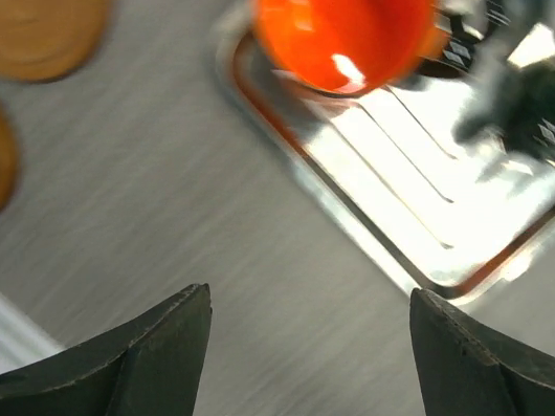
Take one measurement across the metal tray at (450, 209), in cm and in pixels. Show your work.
Physical size ≈ 27.5 cm
Edge pixels: (213, 41), (540, 254)
Size in pixels = √((540 − 213)² + (254 − 41)²) = 390 px
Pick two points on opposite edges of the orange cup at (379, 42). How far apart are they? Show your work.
Physical size ≈ 9.8 cm
Edge pixels: (262, 42), (445, 42)
Size in pixels = 445 − 262 = 183 px
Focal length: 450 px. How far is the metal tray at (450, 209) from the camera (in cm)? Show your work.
Distance from the camera = focal length × physical size ÷ size in pixels = 450 × 27.5 ÷ 390 = 31.7 cm
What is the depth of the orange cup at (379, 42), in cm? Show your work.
Distance from the camera = focal length × physical size ÷ size in pixels = 450 × 9.8 ÷ 183 = 24.1 cm
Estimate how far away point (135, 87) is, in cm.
30.3
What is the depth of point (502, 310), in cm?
34.1
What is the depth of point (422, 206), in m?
0.323
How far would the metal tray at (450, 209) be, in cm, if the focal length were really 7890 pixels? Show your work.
Distance from the camera = focal length × physical size ÷ size in pixels = 7890 × 27.5 ÷ 390 = 556.3 cm
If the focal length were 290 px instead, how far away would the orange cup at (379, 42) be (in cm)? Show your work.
Distance from the camera = focal length × physical size ÷ size in pixels = 290 × 9.8 ÷ 183 = 15.5 cm
